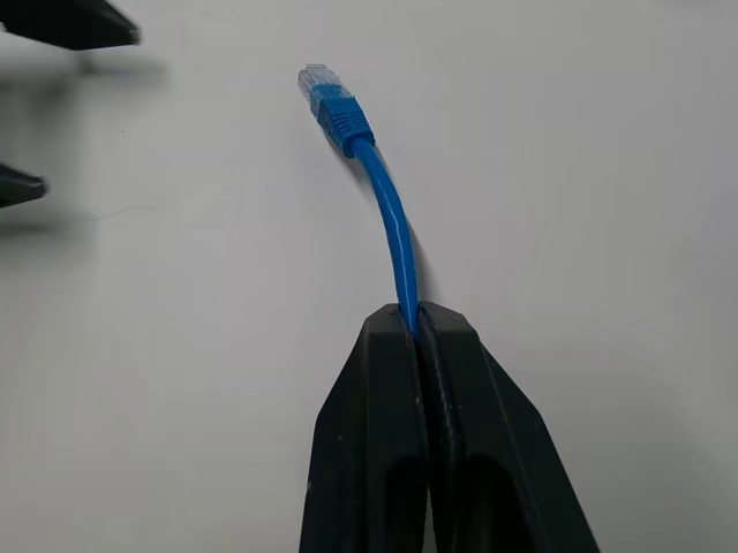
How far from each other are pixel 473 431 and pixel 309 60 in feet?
0.471

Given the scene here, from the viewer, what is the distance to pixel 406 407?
0.208ft

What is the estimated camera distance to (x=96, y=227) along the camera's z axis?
0.442ft

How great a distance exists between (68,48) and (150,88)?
0.028m

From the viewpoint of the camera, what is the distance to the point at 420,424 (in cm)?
6.2

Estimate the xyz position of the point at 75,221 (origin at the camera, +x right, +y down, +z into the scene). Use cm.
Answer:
(-8.8, -1.8, 13.6)

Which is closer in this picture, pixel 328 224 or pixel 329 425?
pixel 329 425

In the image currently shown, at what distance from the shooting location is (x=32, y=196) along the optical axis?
12.2 cm

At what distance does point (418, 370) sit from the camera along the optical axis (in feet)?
0.232

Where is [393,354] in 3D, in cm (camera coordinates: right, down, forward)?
(0.4, 1.2, 7.2)

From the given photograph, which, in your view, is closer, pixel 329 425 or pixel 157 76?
pixel 329 425

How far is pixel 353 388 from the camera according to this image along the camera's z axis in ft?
0.232

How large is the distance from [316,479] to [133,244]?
10.2 centimetres

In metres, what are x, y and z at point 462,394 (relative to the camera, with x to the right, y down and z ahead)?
(0.014, 0.017, 0.065)

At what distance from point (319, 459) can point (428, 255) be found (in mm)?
72

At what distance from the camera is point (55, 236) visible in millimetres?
133

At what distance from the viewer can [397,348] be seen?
0.074 metres

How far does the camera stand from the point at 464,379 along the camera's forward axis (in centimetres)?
6.8

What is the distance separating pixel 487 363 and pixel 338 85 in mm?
98
